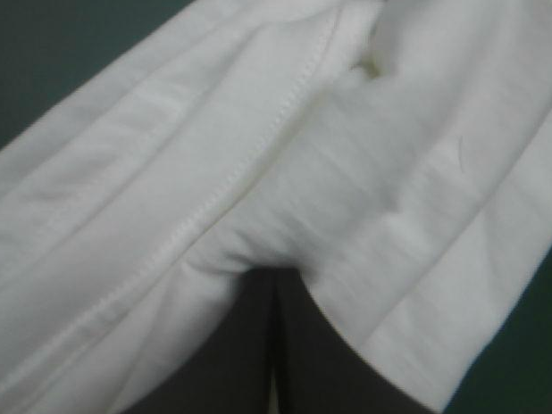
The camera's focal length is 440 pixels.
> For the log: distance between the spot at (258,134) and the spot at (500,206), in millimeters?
around 80 mm
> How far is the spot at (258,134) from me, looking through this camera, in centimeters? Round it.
around 11 cm
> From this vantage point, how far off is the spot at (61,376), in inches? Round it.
around 4 in
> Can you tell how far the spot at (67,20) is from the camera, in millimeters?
around 100 mm
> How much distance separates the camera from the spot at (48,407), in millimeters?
around 99 mm
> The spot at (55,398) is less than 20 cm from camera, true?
yes
